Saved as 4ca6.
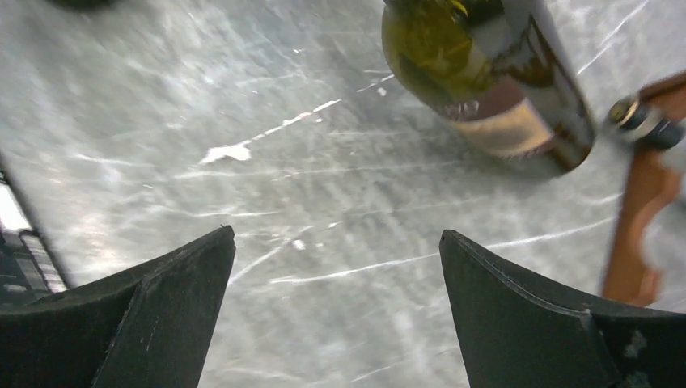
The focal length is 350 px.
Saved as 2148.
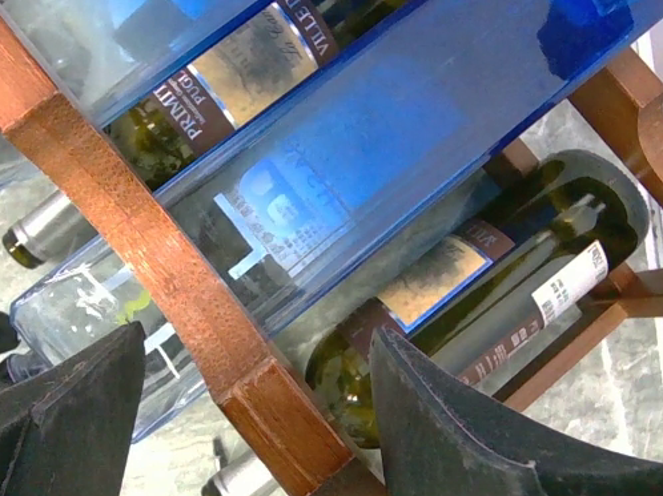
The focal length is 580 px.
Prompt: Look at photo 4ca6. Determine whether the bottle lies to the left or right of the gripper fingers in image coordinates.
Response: right

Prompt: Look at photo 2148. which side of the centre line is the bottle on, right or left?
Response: right

